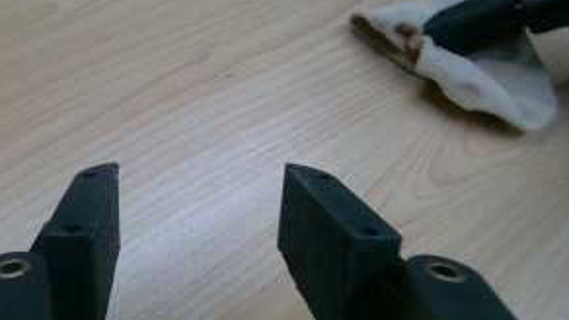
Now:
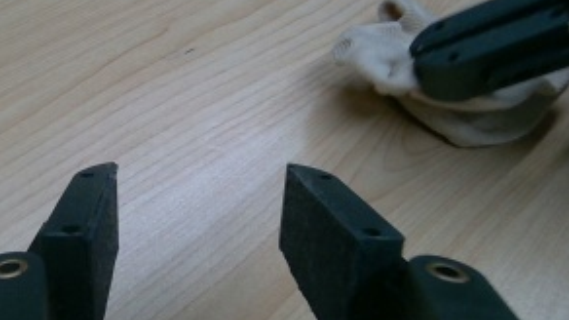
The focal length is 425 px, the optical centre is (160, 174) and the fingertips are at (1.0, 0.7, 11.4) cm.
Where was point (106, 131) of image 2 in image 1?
[150, 147]
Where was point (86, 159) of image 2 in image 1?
[132, 171]
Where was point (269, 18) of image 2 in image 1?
[304, 49]
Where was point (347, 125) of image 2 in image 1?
[378, 154]
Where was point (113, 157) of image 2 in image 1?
[158, 171]
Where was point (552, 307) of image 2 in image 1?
out of view
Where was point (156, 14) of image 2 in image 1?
[197, 40]
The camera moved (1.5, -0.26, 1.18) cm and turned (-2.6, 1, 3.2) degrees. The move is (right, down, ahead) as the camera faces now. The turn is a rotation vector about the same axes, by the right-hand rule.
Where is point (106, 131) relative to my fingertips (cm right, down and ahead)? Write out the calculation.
Same point in image 1: (150, 147)
Lens distortion: small
With the camera's turn undone = (150, 147) rotated by (2.6, -1, -3.2) degrees = (140, 128)
Disparity in x = 140 - 106 = 34 px
Pixels from centre = 140 - 160 = -20 px
Depth = (focal length * move right - pixels from centre * move ahead) / disparity = (425 * 1.5 - (-20) * 1.18) / 34 = (637.5 - (-23.6)) / 34 = 661.1 / 34 = 19.4 cm
Right of the camera = (x - centre x) * depth / focal length = (106 - 160) * 19.4 / 425 = -2.5 cm
Down from the camera = (y - centre y) * depth / focal length = (131 - 174) * 19.4 / 425 = -2.0 cm
Offset = (right, down, depth) - fingertips = (-2.5, -2.0, 19.4) - (1.0, 0.7, 11.4) = (-3.5, -2.7, 8.0) cm
Between the fingers? no
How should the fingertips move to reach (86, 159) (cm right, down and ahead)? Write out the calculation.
Same point in image 1: (132, 171)
Lens distortion: small
With the camera's turn undone = (132, 171) rotated by (2.6, -1, -3.2) degrees = (124, 153)
Disparity in x = 124 - 86 = 38 px
Pixels from centre = 124 - 160 = -36 px
Depth = (focal length * move right - pixels from centre * move ahead) / disparity = (425 * 1.5 - (-36) * 1.18) / 38 = (637.5 - (-42.48)) / 38 = 679.98 / 38 = 17.9 cm
Right of the camera = (x - centre x) * depth / focal length = (86 - 160) * 17.9 / 425 = -3.1 cm
Down from the camera = (y - centre y) * depth / focal length = (159 - 174) * 17.9 / 425 = -0.6 cm
Offset = (right, down, depth) - fingertips = (-3.1, -0.6, 17.9) - (1.0, 0.7, 11.4) = (-4.1, -1.3, 6.5) cm
Between the fingers? no
